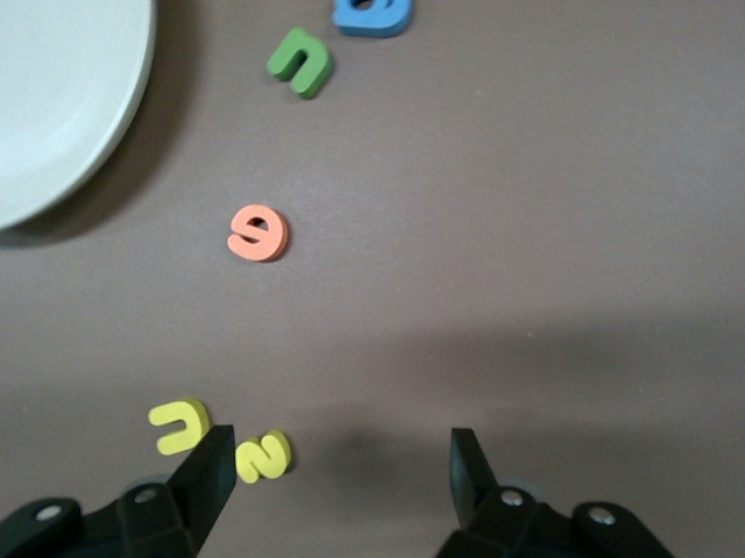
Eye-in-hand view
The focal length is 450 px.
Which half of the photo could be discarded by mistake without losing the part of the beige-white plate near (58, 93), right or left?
Right.
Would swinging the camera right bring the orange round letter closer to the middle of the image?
No.
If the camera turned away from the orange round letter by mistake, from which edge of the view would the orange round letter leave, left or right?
Left.
